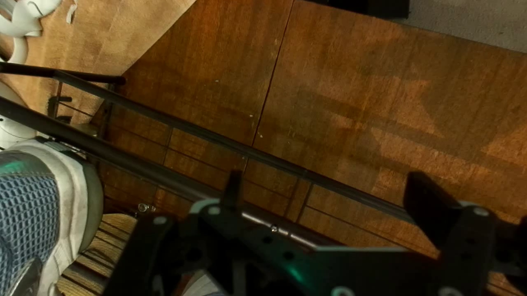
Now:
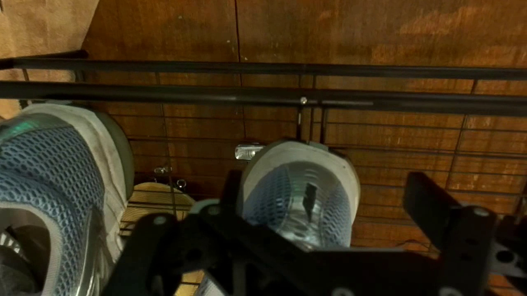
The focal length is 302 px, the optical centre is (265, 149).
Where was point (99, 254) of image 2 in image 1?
out of view
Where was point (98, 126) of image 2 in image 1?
[79, 180]
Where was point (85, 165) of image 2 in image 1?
[46, 218]
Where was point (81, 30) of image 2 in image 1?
[128, 61]
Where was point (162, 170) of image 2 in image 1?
[146, 207]
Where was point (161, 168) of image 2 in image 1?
[145, 205]
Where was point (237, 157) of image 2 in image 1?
hidden
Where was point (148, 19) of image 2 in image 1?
[189, 73]
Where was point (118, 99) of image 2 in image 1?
[110, 160]
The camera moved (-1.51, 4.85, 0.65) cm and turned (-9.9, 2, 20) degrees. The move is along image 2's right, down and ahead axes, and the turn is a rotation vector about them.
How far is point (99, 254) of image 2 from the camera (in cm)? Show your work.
In image 1: out of view, so can't triangulate
Estimated depth ≈ 21.3 cm
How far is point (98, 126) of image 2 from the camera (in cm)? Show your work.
In image 1: (79, 180)
Lens distortion: small
Corrected for the turn = (79, 180) rotated by (9.9, -2, -20) degrees = (81, 192)
Disparity in y = 192 - 126 = 66 px
Pixels from centre = 192 - 149 = 43 px
Depth = (focal length * move down - pixels from centre * move ahead) / disparity = (302 * 4.85 - 43 * 0.65) / 66 = (1464.7 - 27.95) / 66 = 1436.75 / 66 = 21.8 cm
